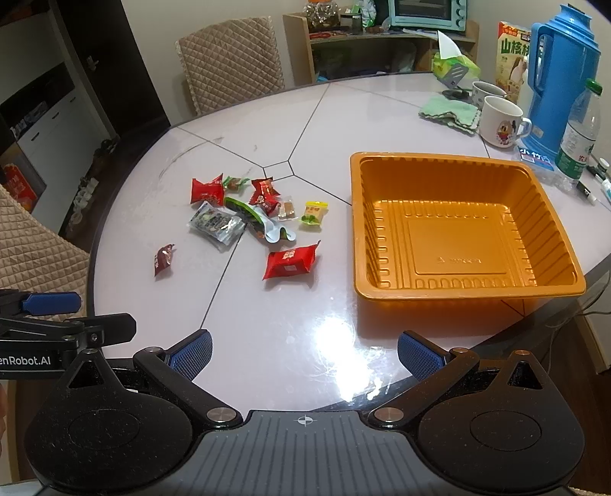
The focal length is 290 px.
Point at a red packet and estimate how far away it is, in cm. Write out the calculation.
Pixel: (291, 261)
Edge pixels: (266, 268), (315, 256)
Size in the image = √((315 - 266)² + (268 - 256)²) = 50 px
Real size ≈ 5.9 cm
Depth = focal length × real size / size in the image = 290 × 5.9 / 50 = 34.2 cm
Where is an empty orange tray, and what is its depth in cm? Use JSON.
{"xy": [458, 229], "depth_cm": 34.2}
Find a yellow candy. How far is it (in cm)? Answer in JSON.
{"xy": [313, 216], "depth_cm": 37.1}
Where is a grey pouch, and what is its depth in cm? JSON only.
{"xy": [218, 225], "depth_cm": 37.2}
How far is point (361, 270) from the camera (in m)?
0.253
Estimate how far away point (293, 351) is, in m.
0.289
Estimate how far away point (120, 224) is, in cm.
45.6
